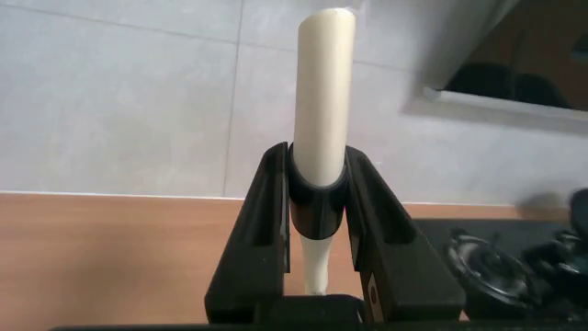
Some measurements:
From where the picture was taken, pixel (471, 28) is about 68 cm away.
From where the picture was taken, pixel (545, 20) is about 53 cm away.
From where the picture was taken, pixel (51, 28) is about 53 cm away.
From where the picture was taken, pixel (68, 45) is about 55 cm away.
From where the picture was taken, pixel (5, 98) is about 58 cm away.
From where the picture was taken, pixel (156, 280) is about 53 cm away.
